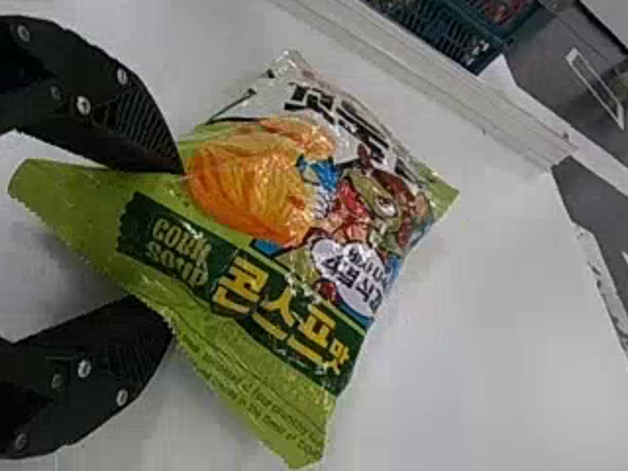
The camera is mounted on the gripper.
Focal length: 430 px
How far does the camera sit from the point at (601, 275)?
241.3 centimeters
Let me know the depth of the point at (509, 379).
31.3 centimeters
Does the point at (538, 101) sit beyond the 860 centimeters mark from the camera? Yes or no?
No
